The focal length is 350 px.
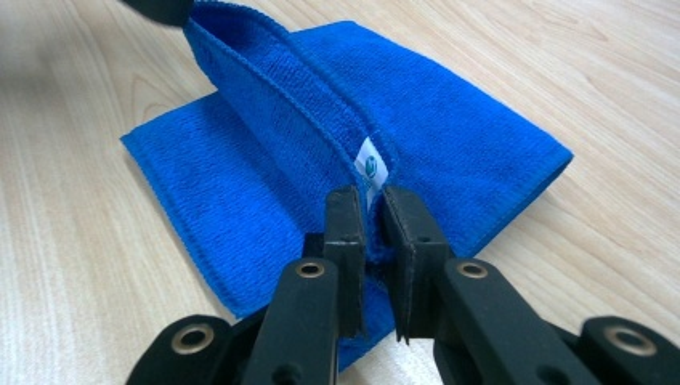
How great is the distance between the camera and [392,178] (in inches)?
4.12

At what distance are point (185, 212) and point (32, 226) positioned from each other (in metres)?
0.077

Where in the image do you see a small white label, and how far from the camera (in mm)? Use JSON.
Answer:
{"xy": [369, 166], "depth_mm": 111}

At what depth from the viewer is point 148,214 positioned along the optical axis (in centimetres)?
15.6

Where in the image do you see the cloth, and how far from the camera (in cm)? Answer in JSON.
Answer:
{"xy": [467, 135], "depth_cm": 14.6}

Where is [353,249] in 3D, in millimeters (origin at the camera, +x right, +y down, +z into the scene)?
(3, 12, 73)

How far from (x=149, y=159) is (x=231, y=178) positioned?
0.129 ft

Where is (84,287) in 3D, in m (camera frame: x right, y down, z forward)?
(-0.101, 0.038, 0.136)

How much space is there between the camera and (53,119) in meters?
0.188

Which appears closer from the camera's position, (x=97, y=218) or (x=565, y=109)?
(x=97, y=218)

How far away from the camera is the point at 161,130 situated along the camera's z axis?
163mm

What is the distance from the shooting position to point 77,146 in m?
0.177

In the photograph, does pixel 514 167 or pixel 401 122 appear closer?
pixel 514 167

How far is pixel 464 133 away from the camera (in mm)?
147

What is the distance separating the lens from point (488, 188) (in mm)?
126

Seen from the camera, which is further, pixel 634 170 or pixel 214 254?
pixel 634 170

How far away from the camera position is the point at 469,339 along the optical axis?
0.055 m

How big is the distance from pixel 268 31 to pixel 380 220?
4.10 inches
